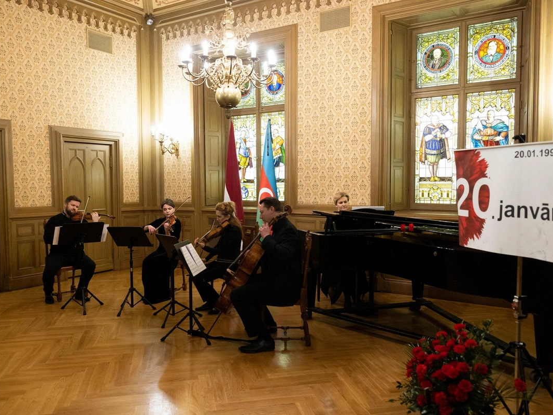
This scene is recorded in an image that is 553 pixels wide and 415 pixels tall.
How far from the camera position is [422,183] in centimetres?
692

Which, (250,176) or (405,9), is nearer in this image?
(405,9)

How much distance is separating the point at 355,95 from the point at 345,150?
78 cm

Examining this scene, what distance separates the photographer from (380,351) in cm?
428

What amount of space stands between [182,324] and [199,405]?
6.45 ft

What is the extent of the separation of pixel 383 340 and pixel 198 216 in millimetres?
4632

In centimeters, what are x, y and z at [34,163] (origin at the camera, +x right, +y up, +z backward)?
(-363, 66, -705)

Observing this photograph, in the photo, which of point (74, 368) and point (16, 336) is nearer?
point (74, 368)

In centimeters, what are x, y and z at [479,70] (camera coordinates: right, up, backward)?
(278, 187, -648)

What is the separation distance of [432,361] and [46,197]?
6634 mm

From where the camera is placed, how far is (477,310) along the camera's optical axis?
5.65 metres

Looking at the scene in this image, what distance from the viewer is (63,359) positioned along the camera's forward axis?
13.4 feet

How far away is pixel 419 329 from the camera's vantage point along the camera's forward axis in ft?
16.1

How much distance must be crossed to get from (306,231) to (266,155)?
2806 mm

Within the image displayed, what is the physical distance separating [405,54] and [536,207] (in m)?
5.43

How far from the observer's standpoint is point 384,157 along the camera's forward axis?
257 inches

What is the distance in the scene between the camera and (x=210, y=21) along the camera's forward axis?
8.06m

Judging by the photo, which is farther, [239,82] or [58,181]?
[58,181]

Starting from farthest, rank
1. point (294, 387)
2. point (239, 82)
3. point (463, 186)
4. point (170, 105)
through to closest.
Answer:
point (170, 105) > point (239, 82) > point (294, 387) > point (463, 186)

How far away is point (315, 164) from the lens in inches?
279

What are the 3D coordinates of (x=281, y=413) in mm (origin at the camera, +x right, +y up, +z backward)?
(34, -1361, -3118)

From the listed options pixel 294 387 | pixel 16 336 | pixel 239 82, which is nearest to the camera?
pixel 294 387

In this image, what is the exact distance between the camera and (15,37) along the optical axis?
6.78m
